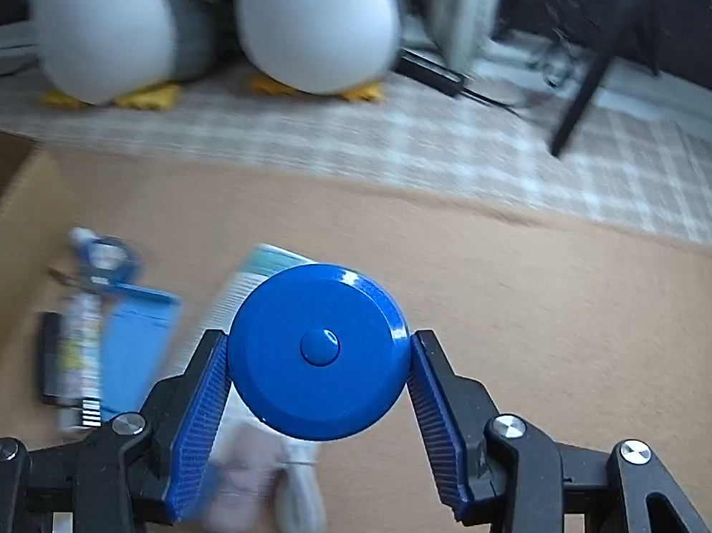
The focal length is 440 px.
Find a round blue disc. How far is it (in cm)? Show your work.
Pixel: (316, 344)
Edges: (256, 288), (382, 414)
Apparent size = √((382 − 256)² + (414 − 288)²) = 178 px
Real size ≈ 4.7 cm
Distance from the camera = focal length × real size / apparent size = 440 × 4.7 / 178 = 11.6 cm
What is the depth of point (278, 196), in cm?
27.9
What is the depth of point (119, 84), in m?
0.327
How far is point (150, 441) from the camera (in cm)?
7.1
